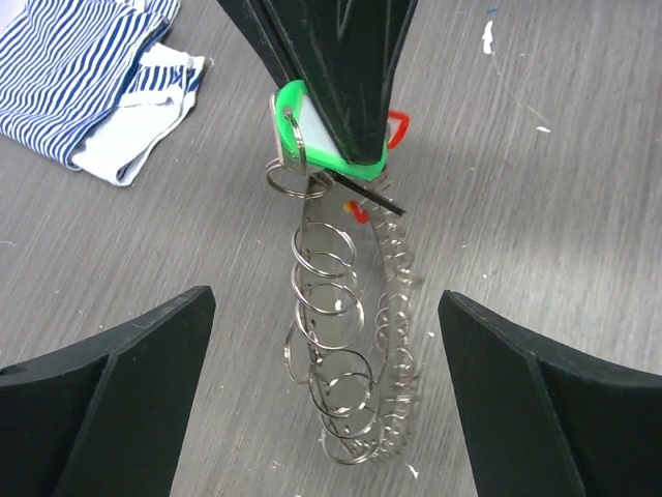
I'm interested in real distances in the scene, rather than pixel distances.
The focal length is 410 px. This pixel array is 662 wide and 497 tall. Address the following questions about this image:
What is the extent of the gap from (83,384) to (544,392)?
85 mm

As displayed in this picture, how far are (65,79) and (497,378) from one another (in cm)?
49.7

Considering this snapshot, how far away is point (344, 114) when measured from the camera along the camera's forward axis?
113mm

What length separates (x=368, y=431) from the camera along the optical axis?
0.243 m

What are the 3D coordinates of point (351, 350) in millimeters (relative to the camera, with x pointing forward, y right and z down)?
(258, 13, 63)

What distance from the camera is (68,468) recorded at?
0.070m

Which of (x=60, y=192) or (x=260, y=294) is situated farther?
(x=60, y=192)

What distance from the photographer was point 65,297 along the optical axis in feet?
1.126

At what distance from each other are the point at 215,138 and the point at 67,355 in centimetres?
29.8

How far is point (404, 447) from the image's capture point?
0.236 meters

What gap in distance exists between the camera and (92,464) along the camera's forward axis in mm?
75

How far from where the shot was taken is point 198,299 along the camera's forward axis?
0.131 m

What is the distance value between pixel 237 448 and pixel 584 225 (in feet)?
0.857

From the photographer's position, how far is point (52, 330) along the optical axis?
0.336m

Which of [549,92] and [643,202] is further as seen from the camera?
[549,92]

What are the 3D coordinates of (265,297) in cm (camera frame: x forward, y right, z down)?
(29.1, -4.7, 3.4)

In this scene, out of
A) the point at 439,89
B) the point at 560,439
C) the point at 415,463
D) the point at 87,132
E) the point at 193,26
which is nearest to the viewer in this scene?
the point at 560,439
